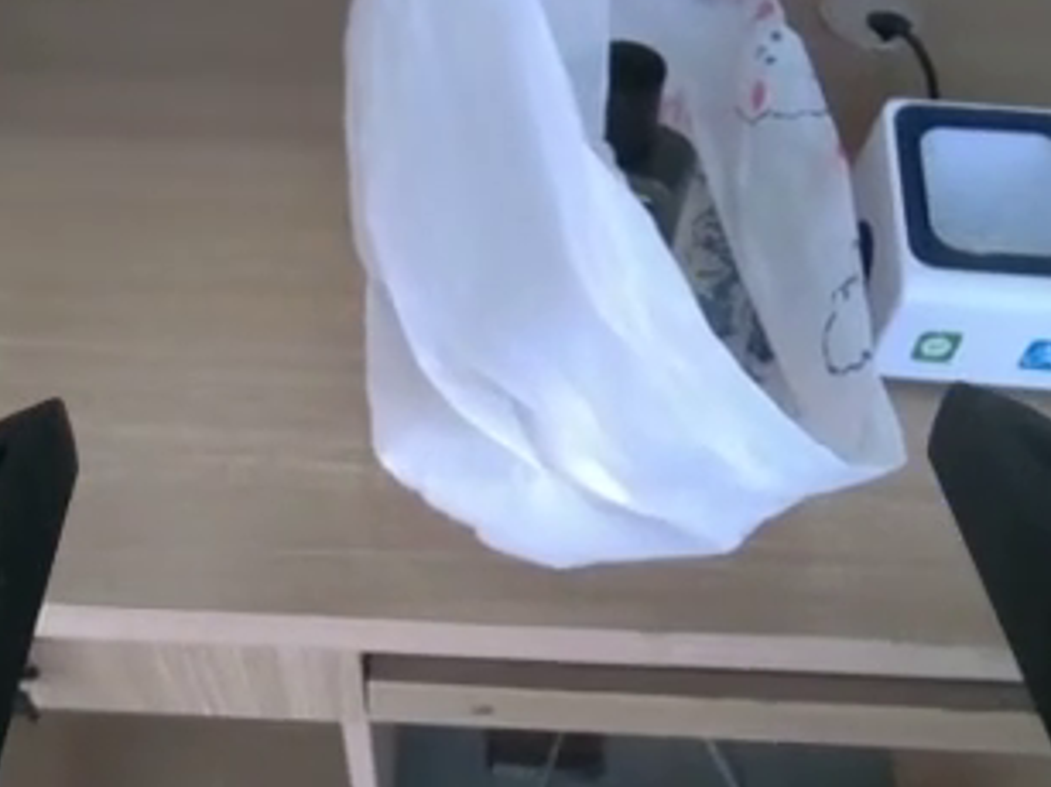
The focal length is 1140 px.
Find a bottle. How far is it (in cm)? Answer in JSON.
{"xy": [655, 155], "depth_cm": 42.2}
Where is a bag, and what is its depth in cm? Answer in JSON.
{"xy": [611, 439], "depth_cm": 37.1}
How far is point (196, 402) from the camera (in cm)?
48.2
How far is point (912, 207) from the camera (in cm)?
46.8
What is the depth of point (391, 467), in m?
0.430
